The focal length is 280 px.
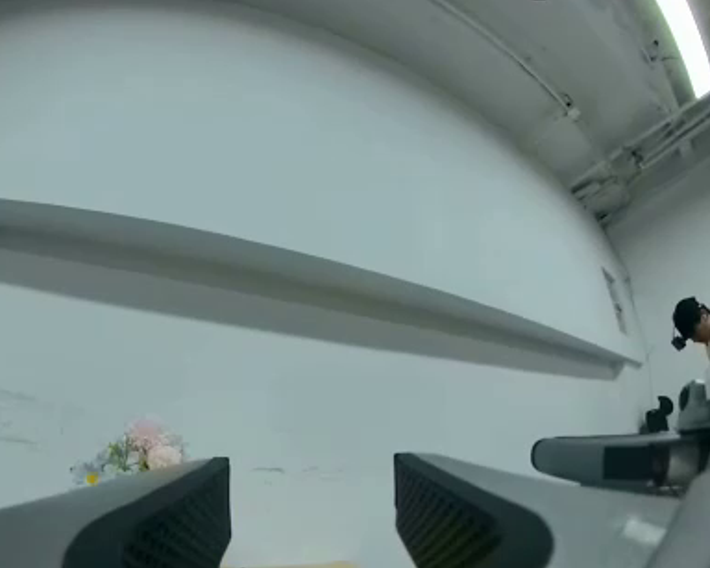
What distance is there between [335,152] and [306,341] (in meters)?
0.568

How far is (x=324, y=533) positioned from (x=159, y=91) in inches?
50.52

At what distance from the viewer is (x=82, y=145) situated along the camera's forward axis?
17.45 inches

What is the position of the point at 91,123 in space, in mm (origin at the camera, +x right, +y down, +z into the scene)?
(-644, -440, 474)

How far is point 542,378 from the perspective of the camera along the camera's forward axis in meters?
1.178

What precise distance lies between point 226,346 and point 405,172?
31.40 inches

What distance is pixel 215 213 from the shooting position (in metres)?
0.545

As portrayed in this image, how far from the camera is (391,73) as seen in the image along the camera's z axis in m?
1.360

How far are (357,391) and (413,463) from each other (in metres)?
0.650

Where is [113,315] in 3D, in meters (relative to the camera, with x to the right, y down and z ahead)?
(-0.541, 0.062, 0.485)

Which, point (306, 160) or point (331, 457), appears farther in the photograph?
point (306, 160)

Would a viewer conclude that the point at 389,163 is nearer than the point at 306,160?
No

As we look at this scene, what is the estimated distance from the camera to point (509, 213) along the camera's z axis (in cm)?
126.0

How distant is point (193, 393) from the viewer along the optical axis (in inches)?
20.23

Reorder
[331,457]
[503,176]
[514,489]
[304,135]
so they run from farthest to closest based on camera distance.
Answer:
[503,176] → [304,135] → [331,457] → [514,489]

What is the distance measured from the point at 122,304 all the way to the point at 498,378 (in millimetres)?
1245

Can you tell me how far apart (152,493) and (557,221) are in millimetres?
2148

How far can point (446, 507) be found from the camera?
0.247ft

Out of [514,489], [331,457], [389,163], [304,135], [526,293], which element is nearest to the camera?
[514,489]

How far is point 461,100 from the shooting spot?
5.598ft

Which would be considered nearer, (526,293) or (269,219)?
(269,219)

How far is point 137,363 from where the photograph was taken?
47.6cm

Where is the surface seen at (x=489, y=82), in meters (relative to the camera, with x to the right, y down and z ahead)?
(0.892, -1.291, 1.567)
